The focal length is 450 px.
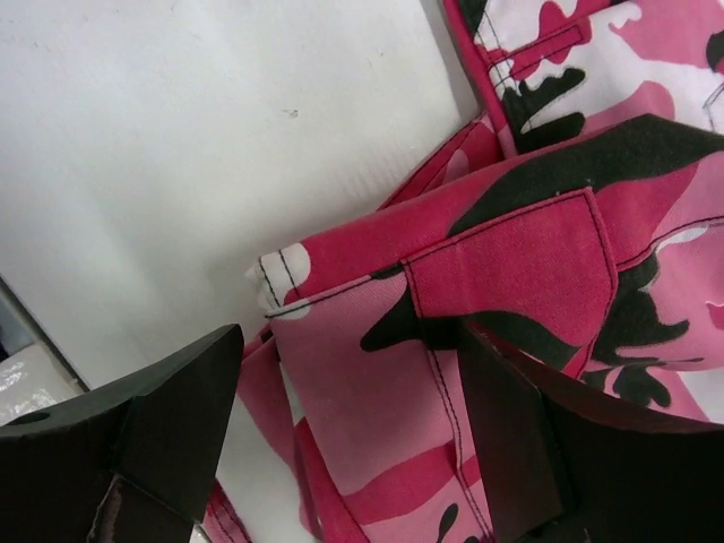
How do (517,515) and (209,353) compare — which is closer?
(517,515)

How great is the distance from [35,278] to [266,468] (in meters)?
0.104

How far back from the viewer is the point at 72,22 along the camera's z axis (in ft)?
0.487

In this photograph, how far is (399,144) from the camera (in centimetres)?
18.5

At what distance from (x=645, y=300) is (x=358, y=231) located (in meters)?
0.111

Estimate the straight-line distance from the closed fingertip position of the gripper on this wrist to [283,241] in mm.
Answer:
48

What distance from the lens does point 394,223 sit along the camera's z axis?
0.144 meters

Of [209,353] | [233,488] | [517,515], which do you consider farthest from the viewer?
[233,488]

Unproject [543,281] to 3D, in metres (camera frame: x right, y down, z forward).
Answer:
(0.060, 0.002, 0.148)

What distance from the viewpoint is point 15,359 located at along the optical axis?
149 millimetres

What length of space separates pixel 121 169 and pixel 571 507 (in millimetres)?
163

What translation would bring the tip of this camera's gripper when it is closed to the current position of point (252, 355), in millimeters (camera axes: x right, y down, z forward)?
(-32, 8, 1)

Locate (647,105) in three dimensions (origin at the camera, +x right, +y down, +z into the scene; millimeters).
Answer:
(125, -75, 196)

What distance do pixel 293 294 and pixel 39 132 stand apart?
103 mm

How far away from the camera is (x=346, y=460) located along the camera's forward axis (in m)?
0.151

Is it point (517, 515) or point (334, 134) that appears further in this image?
point (334, 134)

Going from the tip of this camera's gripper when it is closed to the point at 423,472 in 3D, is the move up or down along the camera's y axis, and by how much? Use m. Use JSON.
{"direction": "down", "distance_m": 0.053}

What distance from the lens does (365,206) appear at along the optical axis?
18.3cm

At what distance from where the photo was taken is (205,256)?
0.544ft

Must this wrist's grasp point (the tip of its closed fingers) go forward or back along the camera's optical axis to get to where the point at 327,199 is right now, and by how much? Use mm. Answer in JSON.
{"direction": "forward", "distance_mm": 29}

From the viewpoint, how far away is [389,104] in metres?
0.182

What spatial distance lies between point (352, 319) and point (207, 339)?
0.043 meters

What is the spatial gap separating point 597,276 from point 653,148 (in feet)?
0.166

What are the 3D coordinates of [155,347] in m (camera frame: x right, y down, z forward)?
(-0.076, 0.027, 0.163)

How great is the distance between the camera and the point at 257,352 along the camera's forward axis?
0.150 meters

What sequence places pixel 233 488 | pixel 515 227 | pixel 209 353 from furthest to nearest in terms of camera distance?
pixel 233 488 → pixel 515 227 → pixel 209 353

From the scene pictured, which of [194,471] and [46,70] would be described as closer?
[194,471]
